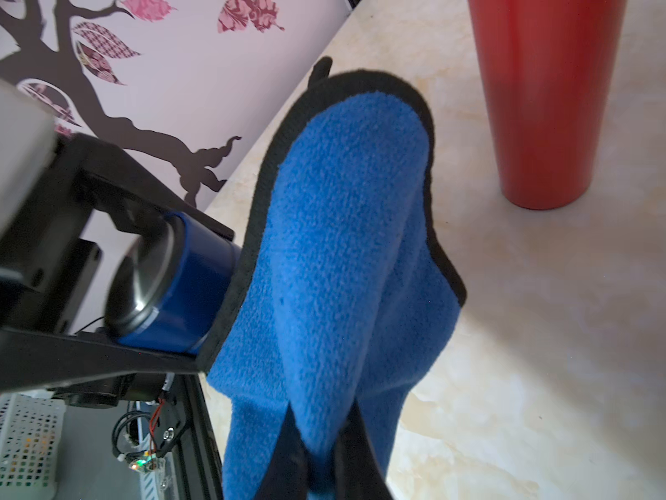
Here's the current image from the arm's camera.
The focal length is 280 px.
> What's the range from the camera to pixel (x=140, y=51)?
46.8 cm
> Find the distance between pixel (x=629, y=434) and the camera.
20.7 cm
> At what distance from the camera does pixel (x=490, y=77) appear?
18.2 cm
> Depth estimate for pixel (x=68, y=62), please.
42.1 cm
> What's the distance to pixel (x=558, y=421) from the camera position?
22.4 cm
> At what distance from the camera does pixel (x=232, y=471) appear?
8.9 cm
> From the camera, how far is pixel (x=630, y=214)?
26.9 cm
